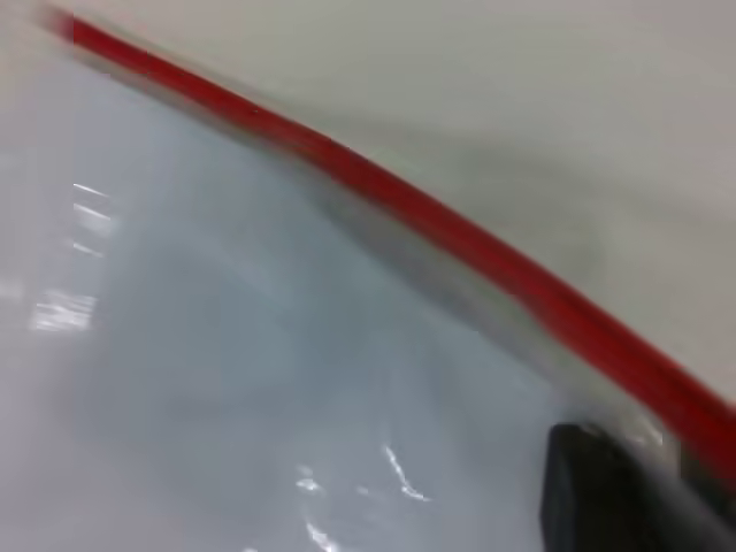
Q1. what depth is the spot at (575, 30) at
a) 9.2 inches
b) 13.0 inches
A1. a) 9.2 inches

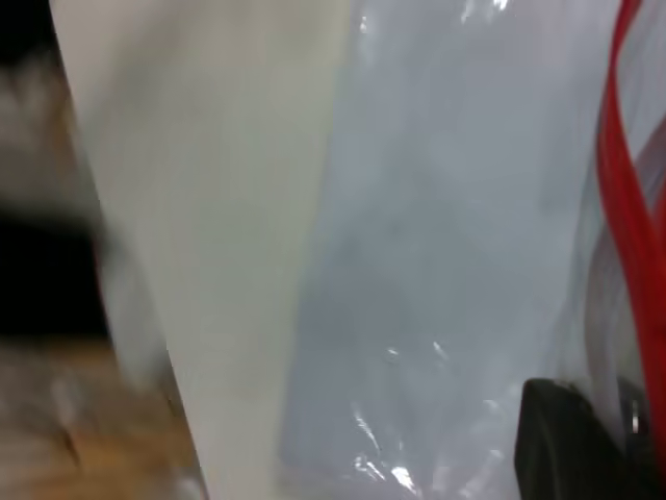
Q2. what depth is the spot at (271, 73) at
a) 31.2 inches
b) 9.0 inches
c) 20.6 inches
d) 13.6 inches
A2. d) 13.6 inches

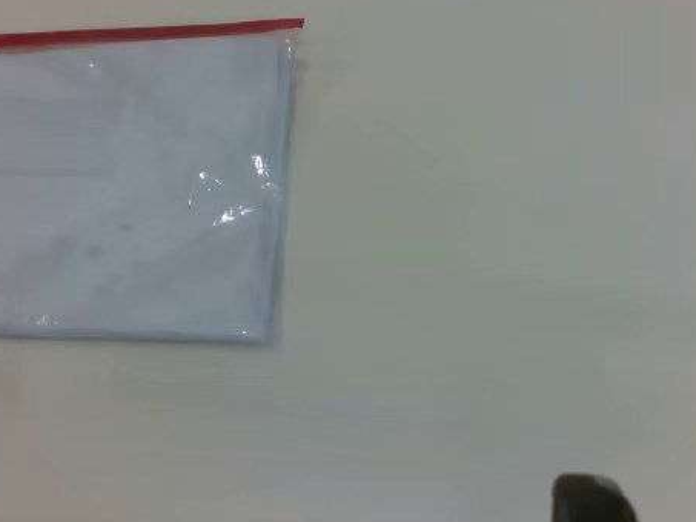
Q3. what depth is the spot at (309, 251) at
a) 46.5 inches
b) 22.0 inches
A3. b) 22.0 inches

